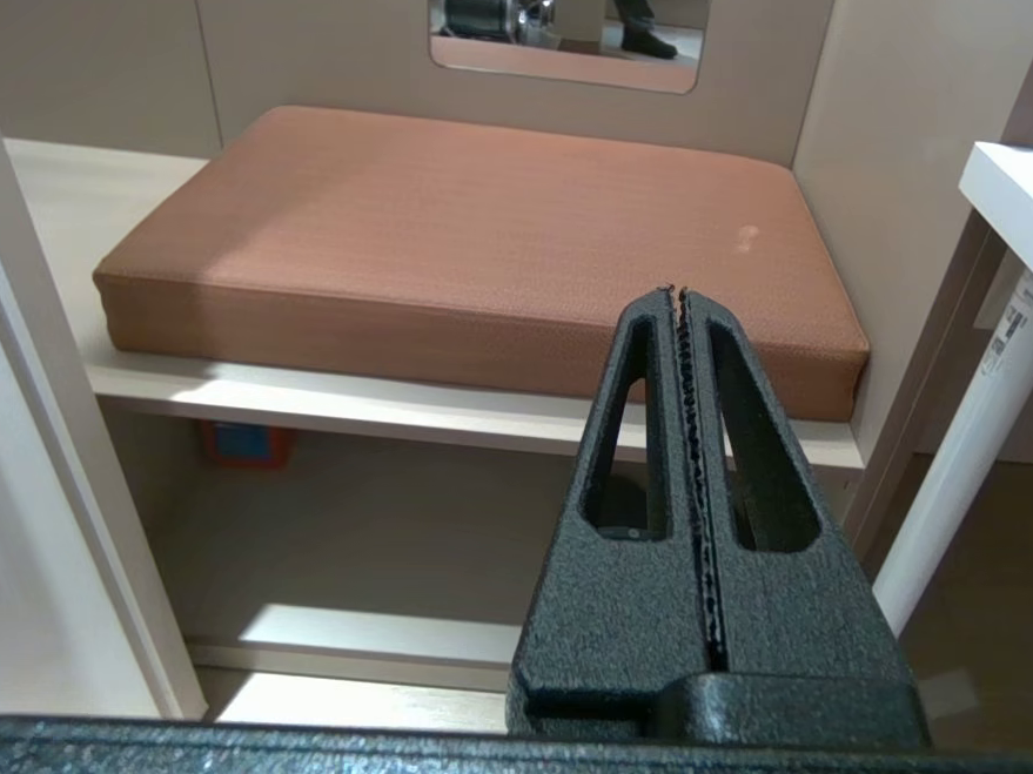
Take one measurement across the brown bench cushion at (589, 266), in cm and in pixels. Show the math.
True size ≈ 66.4 cm
Edge pixels: (144, 220), (846, 294)
Size in the image = √((846 − 144)² + (294 − 220)²) = 706 px
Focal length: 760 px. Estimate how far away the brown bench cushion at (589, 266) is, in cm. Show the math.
Distance = focal length × true size / size in the image = 760 × 66.4 / 706 = 71.5 cm
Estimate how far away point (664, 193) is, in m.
0.874
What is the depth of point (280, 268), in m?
0.658
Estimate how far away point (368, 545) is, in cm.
97.2
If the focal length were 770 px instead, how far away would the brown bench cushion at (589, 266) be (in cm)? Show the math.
Distance = focal length × true size / size in the image = 770 × 66.4 / 706 = 72.4 cm
